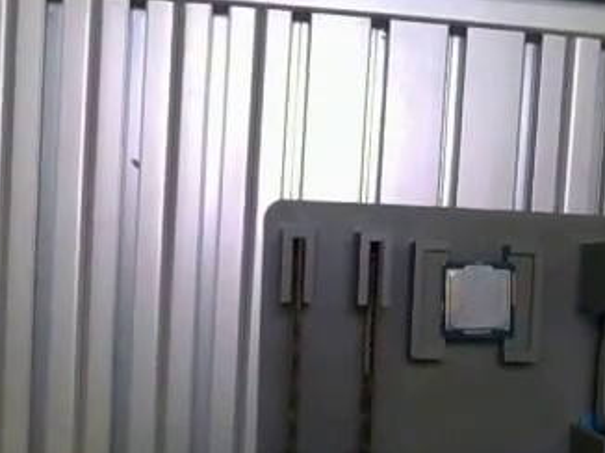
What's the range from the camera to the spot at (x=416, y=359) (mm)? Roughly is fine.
Roughly 358 mm from the viewpoint.
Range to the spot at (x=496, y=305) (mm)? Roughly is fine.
About 352 mm from the camera.
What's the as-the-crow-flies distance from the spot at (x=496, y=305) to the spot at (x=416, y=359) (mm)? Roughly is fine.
About 47 mm.
